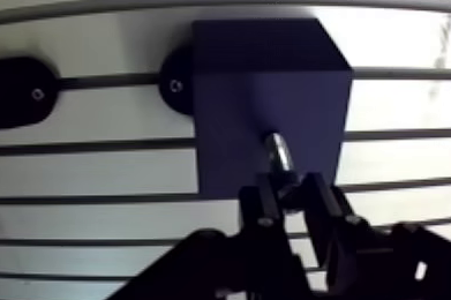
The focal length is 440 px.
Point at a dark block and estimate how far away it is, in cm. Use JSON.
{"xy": [267, 76], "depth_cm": 19.5}
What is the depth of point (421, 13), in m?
0.247
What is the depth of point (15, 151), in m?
0.304
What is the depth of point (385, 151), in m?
0.313
